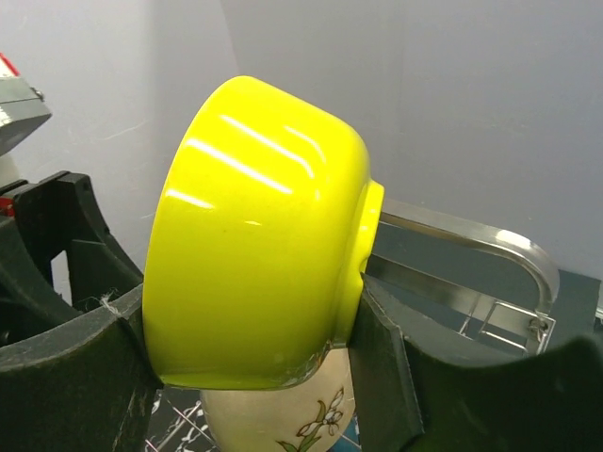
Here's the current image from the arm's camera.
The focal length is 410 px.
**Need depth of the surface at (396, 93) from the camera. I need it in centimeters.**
74.8

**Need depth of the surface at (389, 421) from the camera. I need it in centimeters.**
8.8

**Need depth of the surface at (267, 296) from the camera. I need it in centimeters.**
10.0

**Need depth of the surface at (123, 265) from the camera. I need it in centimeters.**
26.0

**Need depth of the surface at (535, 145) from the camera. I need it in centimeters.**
64.2

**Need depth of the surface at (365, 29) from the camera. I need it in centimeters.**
71.7

